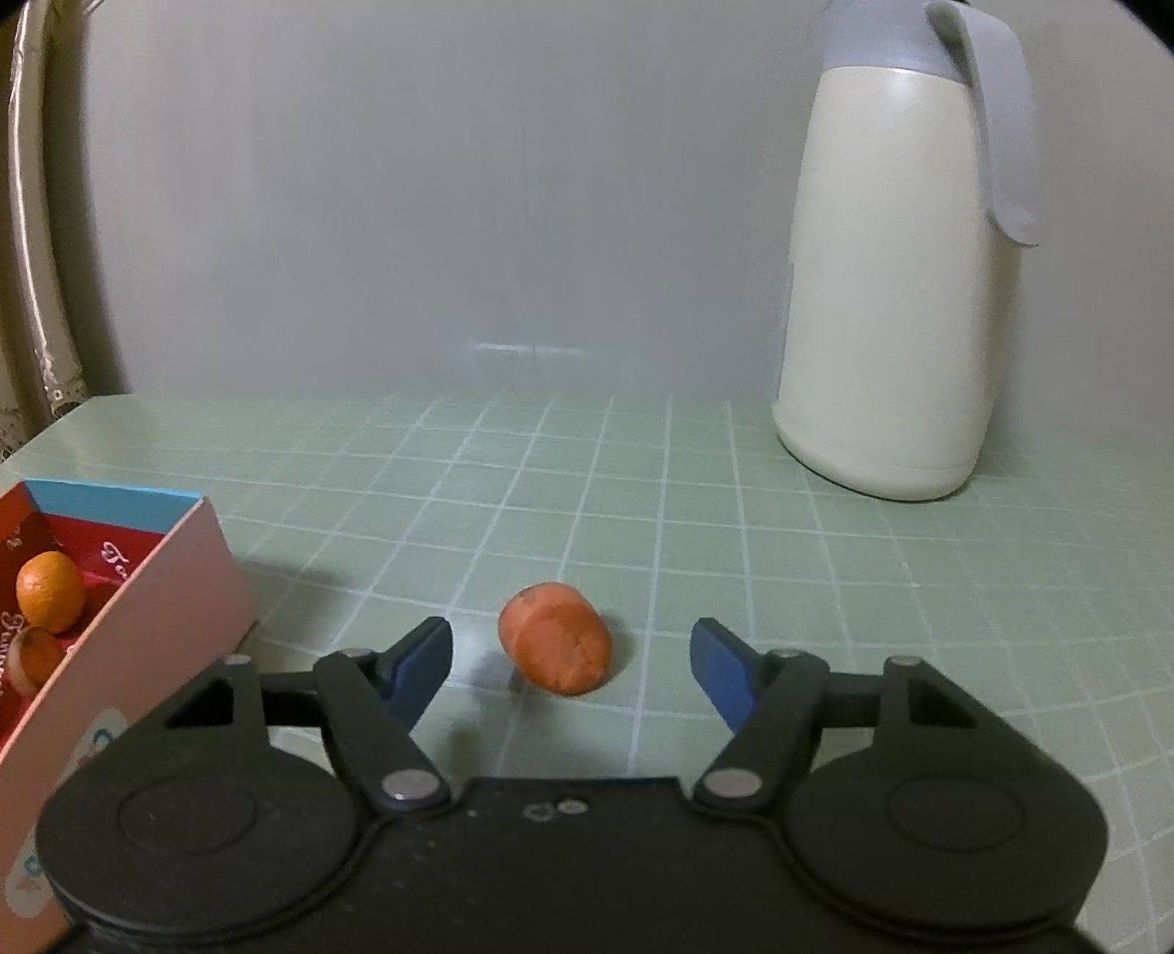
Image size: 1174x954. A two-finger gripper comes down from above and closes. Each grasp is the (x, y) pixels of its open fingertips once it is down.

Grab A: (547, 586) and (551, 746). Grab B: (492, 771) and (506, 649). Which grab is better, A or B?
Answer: A

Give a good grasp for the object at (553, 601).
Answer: [[453, 650], [663, 660]]

